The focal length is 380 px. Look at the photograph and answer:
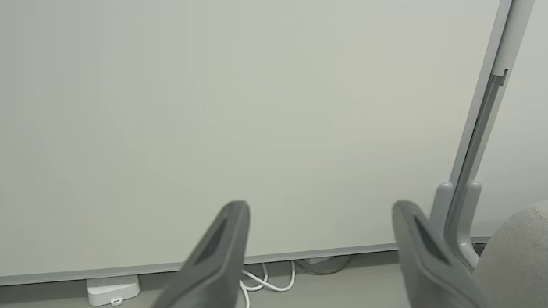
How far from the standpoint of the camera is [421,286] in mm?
71

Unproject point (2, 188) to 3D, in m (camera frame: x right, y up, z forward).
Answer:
(-0.438, -0.058, 0.677)

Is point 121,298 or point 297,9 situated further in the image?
point 121,298

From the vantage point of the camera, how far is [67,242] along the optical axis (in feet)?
2.402

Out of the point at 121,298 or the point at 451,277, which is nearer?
the point at 451,277

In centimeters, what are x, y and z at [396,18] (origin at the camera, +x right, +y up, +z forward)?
(21.9, 24.1, 66.8)

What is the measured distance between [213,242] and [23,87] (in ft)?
2.129

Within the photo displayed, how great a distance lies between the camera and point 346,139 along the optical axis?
0.744 m

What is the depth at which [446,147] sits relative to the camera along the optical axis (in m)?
0.788

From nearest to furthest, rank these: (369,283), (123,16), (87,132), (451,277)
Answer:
(451,277) < (123,16) < (87,132) < (369,283)

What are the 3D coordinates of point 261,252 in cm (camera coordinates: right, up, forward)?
(-2.3, -21.2, 81.4)

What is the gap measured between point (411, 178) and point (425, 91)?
0.640 feet

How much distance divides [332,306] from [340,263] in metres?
0.143

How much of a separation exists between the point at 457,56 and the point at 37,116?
2.412ft

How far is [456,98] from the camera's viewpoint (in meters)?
0.747

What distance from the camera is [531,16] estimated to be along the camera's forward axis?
700mm

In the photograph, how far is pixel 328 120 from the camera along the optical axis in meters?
0.722

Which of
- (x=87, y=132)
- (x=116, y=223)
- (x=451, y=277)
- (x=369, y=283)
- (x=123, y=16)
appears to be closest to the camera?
(x=451, y=277)

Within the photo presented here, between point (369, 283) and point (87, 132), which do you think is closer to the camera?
point (87, 132)

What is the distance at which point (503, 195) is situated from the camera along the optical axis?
874 mm

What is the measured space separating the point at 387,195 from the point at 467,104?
0.256 metres

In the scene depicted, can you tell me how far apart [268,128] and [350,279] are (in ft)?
1.378

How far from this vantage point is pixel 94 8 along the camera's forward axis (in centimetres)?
60.0
